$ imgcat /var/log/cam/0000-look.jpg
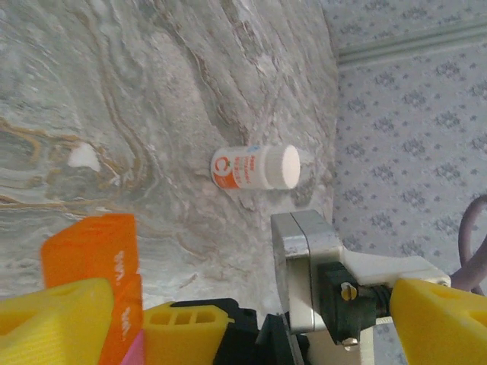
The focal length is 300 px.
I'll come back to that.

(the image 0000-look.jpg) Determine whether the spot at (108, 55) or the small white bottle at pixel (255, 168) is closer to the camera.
the spot at (108, 55)

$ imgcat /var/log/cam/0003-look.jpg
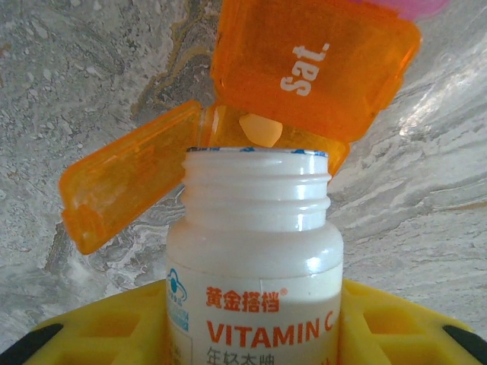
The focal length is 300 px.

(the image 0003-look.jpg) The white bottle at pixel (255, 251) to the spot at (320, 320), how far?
approx. 22mm

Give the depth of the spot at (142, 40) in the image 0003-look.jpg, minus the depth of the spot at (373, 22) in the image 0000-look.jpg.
-567mm

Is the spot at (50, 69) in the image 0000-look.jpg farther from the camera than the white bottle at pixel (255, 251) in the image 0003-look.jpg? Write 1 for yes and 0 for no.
1

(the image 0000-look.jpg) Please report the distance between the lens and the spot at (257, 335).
approx. 151mm

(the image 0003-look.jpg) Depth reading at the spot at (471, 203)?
approx. 109mm

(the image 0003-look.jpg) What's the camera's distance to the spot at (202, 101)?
approx. 102mm

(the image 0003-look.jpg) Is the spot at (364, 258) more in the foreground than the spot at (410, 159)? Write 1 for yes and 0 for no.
0

